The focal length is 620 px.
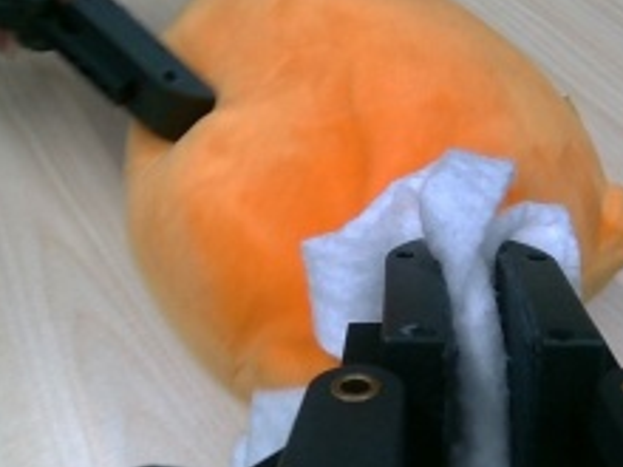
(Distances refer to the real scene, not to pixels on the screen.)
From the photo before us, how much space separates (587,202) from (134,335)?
0.151m

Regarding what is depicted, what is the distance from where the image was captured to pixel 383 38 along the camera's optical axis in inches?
5.55

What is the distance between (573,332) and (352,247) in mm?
41

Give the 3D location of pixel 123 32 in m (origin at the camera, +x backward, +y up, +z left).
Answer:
(-0.154, 0.047, 0.044)

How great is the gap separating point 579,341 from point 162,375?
15.9 cm

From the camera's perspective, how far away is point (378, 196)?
0.367ft

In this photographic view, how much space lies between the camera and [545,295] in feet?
0.262

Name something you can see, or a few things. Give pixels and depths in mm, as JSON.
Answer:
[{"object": "crumpled white wipe", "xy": [443, 225], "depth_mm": 98}]

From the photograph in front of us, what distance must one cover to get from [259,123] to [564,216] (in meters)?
0.069

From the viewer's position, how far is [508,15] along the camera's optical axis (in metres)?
0.300

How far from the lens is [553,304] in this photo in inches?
3.05

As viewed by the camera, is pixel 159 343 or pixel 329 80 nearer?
pixel 329 80

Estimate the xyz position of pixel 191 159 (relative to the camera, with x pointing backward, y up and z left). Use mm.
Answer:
(-142, 16, 26)

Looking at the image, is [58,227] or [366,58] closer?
[366,58]

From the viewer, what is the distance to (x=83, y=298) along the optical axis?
22.5 centimetres

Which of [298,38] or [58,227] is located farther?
[58,227]

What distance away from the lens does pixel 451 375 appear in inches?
3.14

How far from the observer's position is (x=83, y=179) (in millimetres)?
260
